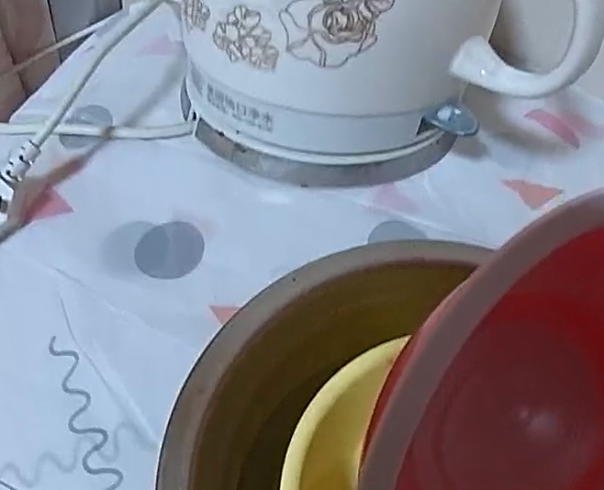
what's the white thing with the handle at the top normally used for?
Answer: It's normally used for boiling water.
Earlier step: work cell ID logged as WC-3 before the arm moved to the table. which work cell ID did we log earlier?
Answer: WC-3
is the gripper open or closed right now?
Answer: Can't tell, no gripper fingers are visible in this photo.
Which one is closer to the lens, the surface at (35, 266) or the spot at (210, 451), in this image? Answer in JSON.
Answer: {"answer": "spot at (210, 451)"}
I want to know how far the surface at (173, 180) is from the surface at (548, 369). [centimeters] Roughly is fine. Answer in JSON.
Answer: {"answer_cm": 20}
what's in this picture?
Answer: A white electric kettle with a flower design sits on a patterned tablecloth, with red, yellow and brownish bowl-like containers in front of it.
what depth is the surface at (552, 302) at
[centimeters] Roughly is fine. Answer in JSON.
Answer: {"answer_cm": 11}
